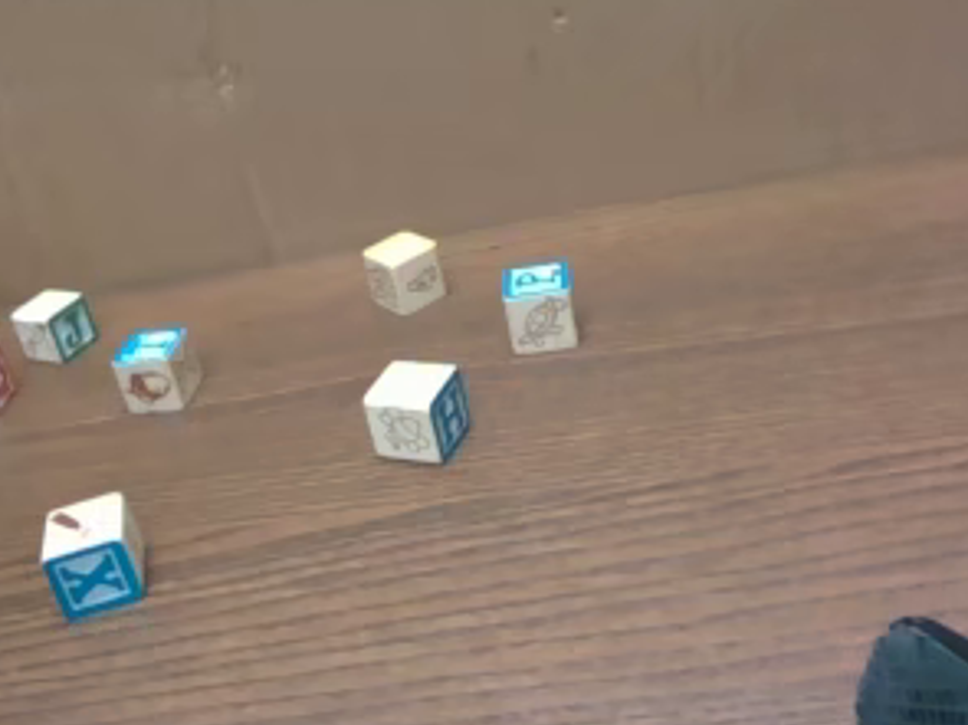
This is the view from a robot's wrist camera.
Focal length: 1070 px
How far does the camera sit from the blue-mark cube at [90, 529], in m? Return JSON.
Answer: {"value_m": 0.398}
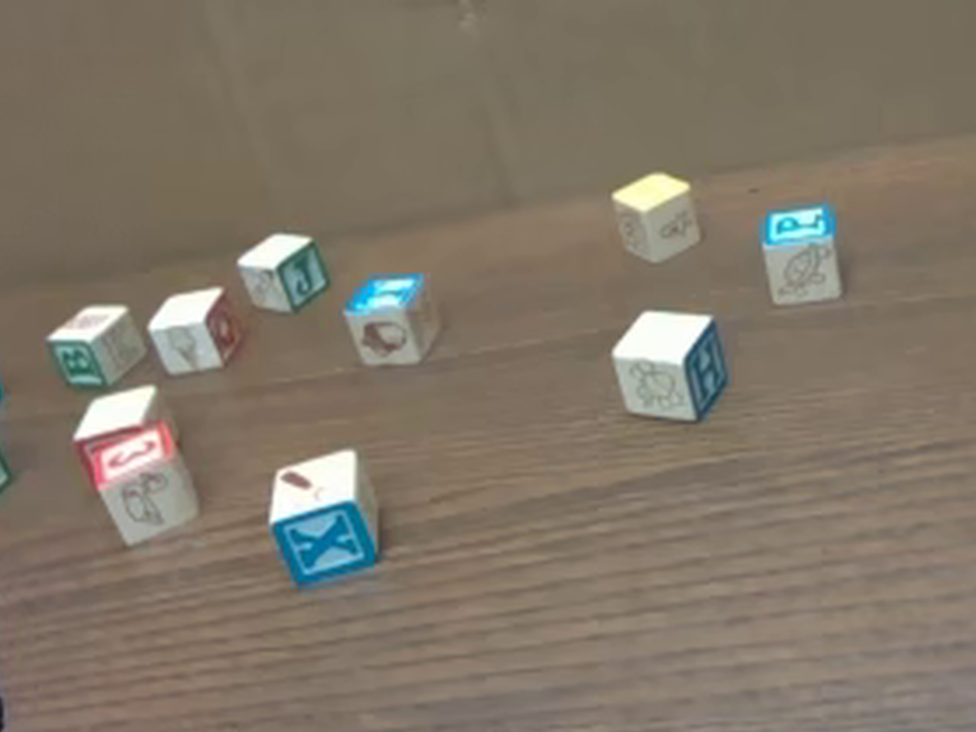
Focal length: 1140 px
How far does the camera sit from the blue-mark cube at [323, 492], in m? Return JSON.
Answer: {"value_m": 0.397}
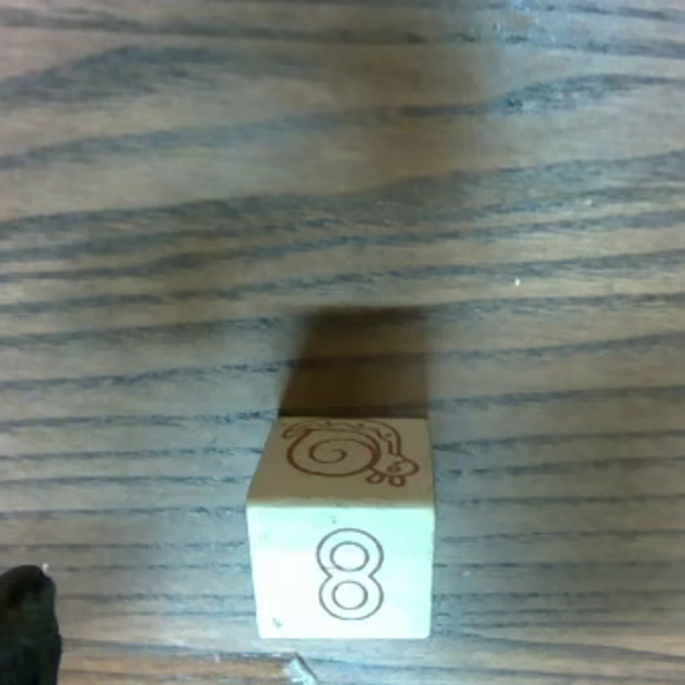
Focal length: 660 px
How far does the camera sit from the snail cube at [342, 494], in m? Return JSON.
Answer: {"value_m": 0.105}
